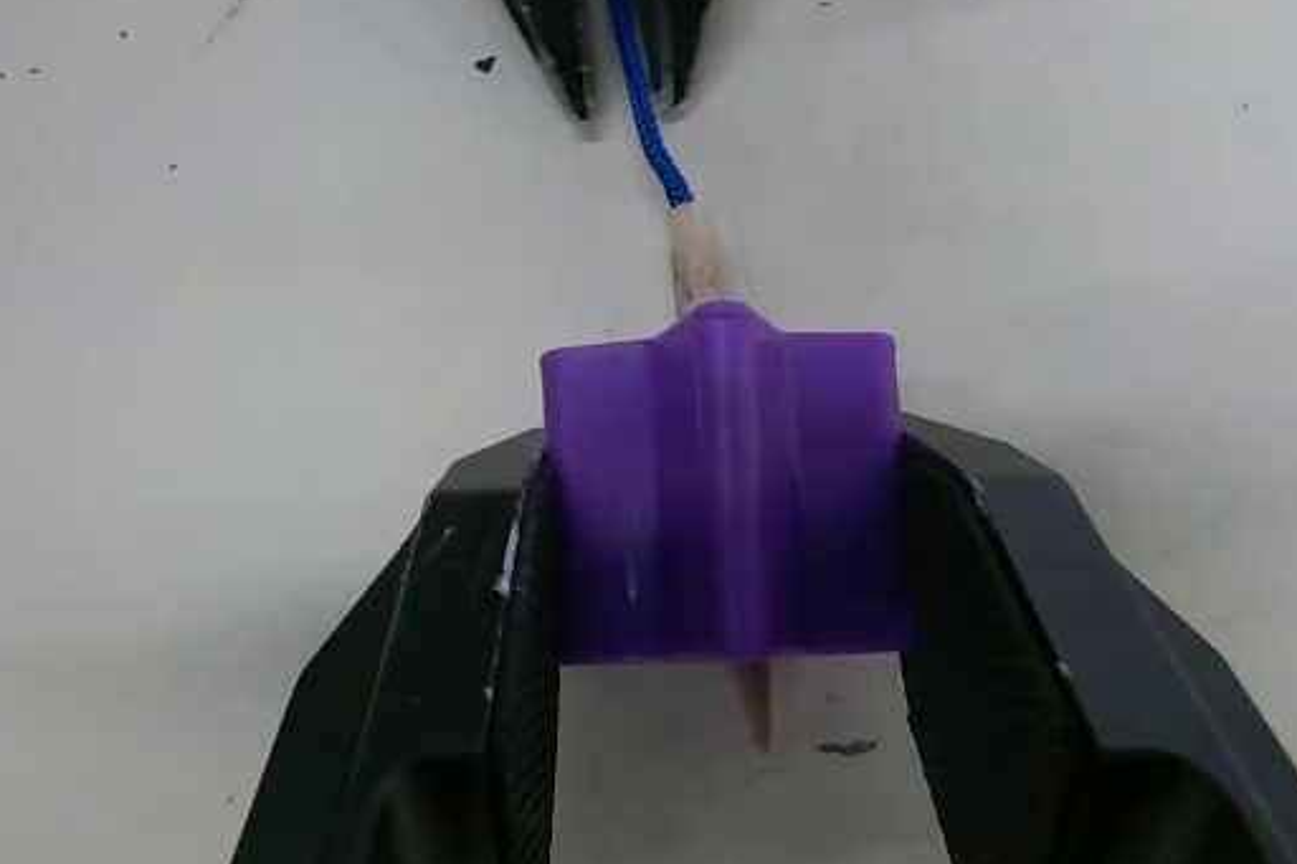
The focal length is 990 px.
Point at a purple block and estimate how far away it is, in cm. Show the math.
Position in the image: (728, 444)
Opposite edges: (716, 305), (736, 657)
Apparent size = sqrt((736 - 716)^2 + (657 - 305)^2) = 353 px
Physical size: about 2.9 cm
Distance from the camera = focal length * physical size / apparent size = 990 * 2.9 / 353 = 8.1 cm
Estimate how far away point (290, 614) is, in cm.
10.6
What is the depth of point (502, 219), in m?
0.116
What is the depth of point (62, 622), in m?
0.107
